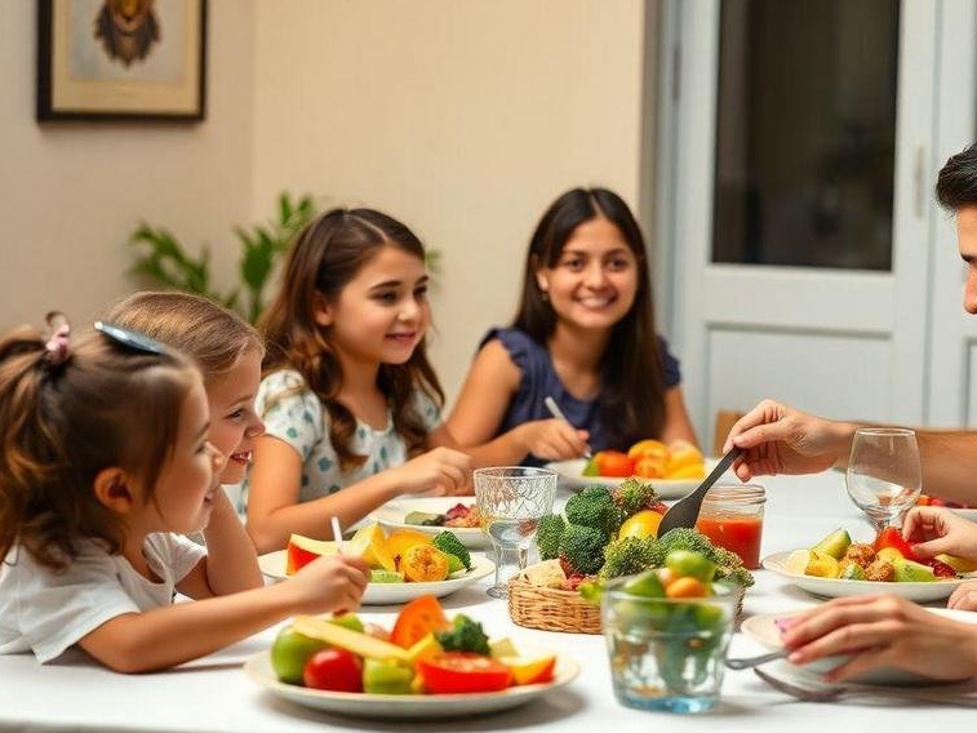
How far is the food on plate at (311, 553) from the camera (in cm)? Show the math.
Opposite edges: (284, 571), (335, 545)
Physical size ≈ 6.7 cm
Apparent size = √((335 − 284)² + (571 − 545)²) = 57 px
Focal length ≈ 1780 px
Distance = focal length × physical size / apparent size = 1780 × 6.7 / 57 = 209.2 cm
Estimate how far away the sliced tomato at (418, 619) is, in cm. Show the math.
Opposite edges: (388, 639), (443, 610)
Physical size ≈ 5.8 cm
Apparent size = √((443 − 388)² + (639 − 610)²) = 62 px
Distance = focal length × physical size / apparent size = 1780 × 5.8 / 62 = 166.5 cm
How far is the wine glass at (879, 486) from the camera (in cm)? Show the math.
Opposite edges: (880, 427), (880, 532)
Physical size ≈ 13.0 cm
Apparent size = 532 − 427 = 105 px
Distance = focal length × physical size / apparent size = 1780 × 13.0 / 105 = 220.4 cm
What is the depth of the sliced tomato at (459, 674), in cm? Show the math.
Opposite edges: (417, 676), (512, 671)
Physical size ≈ 8.2 cm
Apparent size = √((512 − 417)² + (676 − 671)²) = 95 px
Distance = focal length × physical size / apparent size = 1780 × 8.2 / 95 = 153.6 cm
